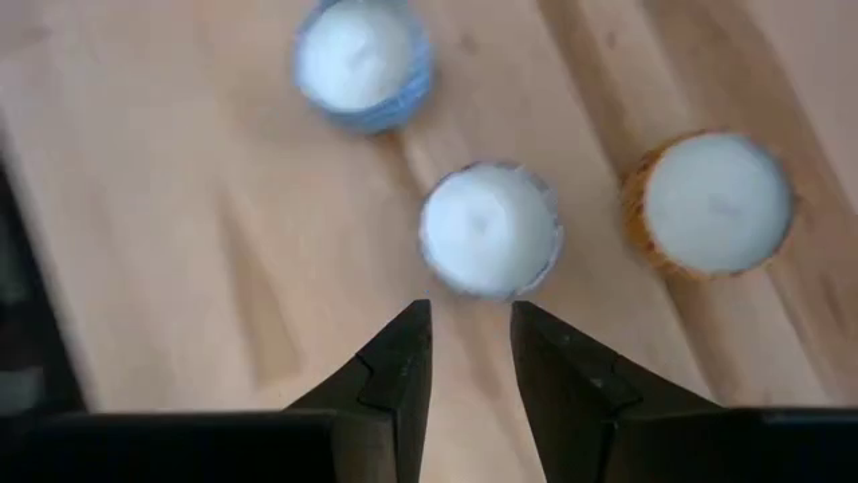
Filling the blank in 'the orange candle at <708, 201> is to the ___ of the blue candle at <362, 61>', which word makes it true, left or right?
Right.
Would the test x < width / 2 evaluate to true for the orange candle at <708, 201>?
No.
